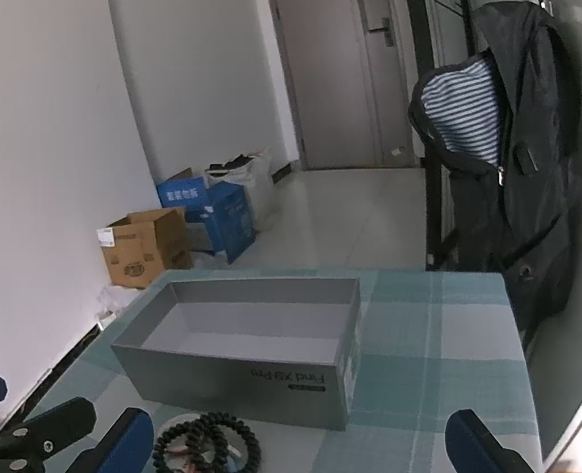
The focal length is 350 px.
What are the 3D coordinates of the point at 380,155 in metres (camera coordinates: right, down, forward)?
(0.628, -0.594, 2.416)

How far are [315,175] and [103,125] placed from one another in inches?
63.49

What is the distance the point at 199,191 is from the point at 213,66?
893 millimetres

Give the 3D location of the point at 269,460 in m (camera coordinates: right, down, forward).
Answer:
(-0.015, 0.142, 0.191)

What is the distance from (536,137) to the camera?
31.5cm

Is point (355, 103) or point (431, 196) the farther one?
point (355, 103)

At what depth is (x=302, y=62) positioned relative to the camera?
7.607ft

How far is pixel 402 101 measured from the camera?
7.166 feet

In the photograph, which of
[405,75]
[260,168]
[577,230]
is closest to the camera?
[577,230]

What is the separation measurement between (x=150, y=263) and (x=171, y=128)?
0.750 m

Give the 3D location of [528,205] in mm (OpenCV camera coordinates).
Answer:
(279, -51, 348)

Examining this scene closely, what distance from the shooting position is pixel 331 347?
281 mm

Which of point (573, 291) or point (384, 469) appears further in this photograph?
point (573, 291)

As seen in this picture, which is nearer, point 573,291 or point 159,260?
point 573,291

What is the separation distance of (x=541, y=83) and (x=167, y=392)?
0.485 meters

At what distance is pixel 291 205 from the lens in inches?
77.30

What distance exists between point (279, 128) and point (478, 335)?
7.941 ft

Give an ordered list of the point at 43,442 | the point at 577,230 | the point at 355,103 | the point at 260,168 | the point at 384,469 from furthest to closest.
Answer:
the point at 355,103
the point at 260,168
the point at 577,230
the point at 384,469
the point at 43,442

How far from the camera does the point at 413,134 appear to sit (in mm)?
2255

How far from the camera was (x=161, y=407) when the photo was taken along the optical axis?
9.87 inches

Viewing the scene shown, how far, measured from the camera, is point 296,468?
7.20 inches

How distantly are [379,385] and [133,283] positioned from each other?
103.2 cm

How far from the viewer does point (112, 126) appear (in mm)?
1159
